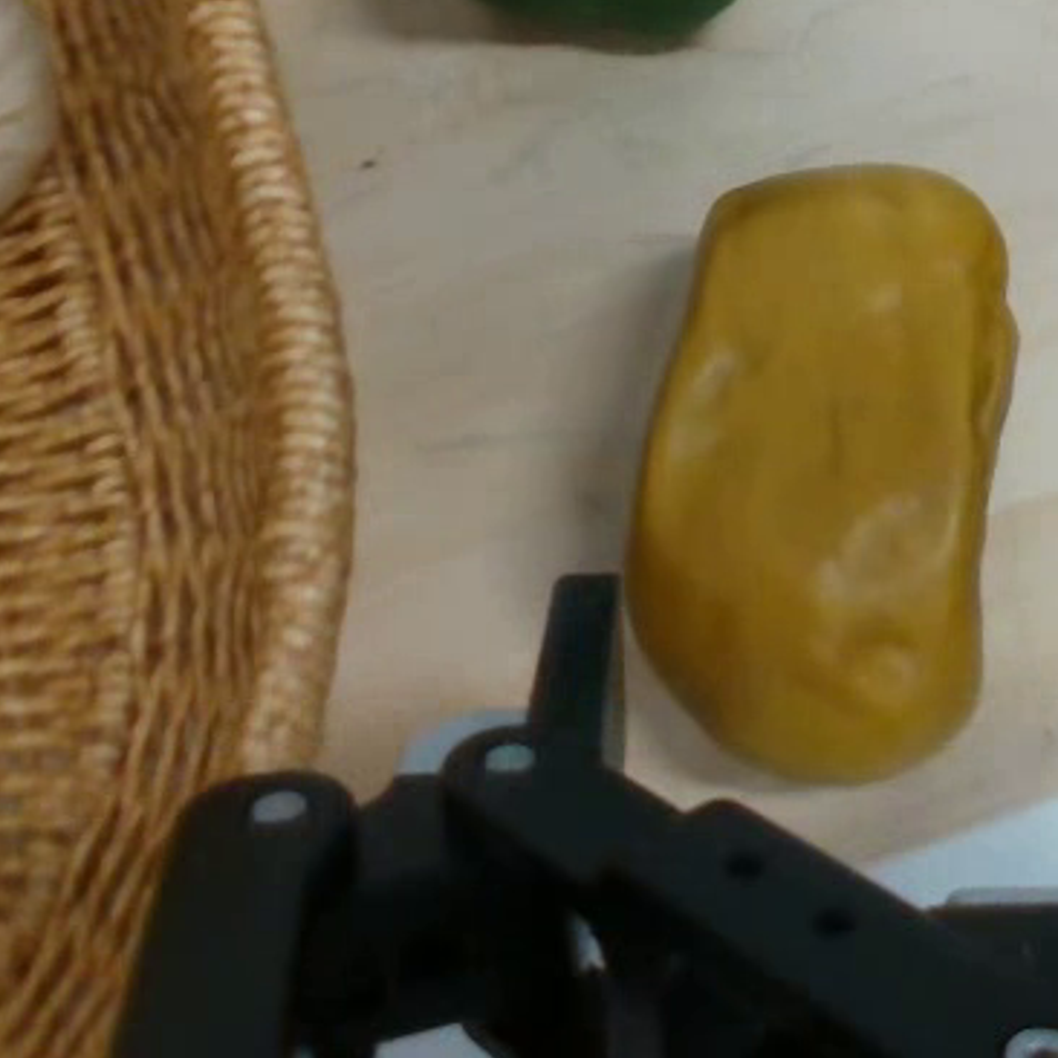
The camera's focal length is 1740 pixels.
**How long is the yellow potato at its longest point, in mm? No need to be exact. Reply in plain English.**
Roughly 89 mm at its longest.

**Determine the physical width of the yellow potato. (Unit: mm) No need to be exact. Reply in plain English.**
It measures about 49 mm.

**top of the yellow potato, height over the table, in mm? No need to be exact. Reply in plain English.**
Its top is 46 mm up.

